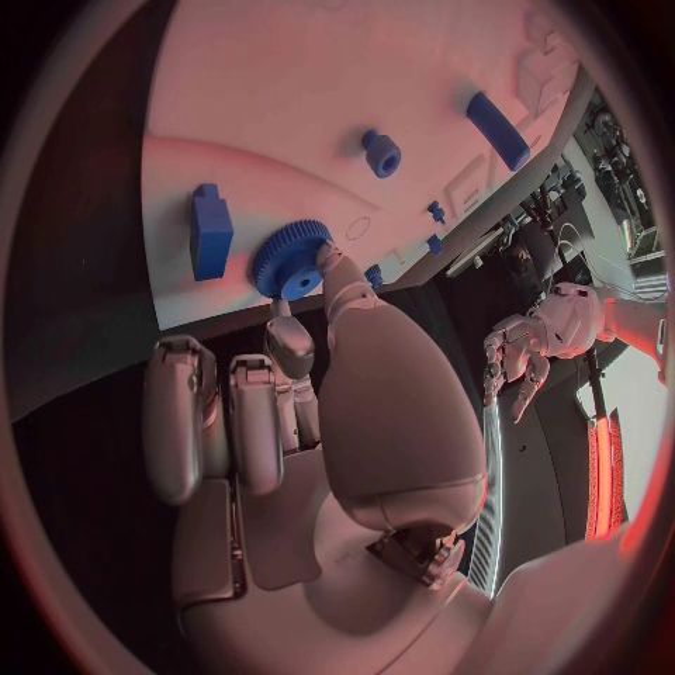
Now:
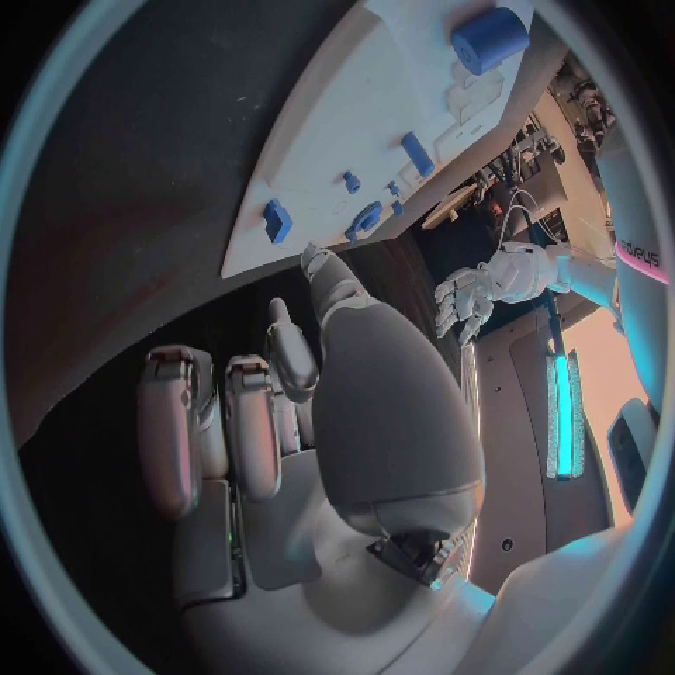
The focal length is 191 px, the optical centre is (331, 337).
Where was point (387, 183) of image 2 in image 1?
[428, 204]
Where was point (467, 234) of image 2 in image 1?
[492, 282]
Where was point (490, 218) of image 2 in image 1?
[516, 264]
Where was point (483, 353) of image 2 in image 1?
[506, 409]
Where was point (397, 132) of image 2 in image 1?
[465, 88]
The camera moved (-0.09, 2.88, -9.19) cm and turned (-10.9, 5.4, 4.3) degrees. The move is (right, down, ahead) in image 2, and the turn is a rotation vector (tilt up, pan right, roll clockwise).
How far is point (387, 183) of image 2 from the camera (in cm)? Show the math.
Match in image 1: (428, 204)
Lens distortion: too large to triangulate
Depth by eye ≈ 24.3 cm
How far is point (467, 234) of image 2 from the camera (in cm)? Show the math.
Match in image 1: (492, 282)
Lens distortion: too large to triangulate
Depth by eye ≈ 181.7 cm
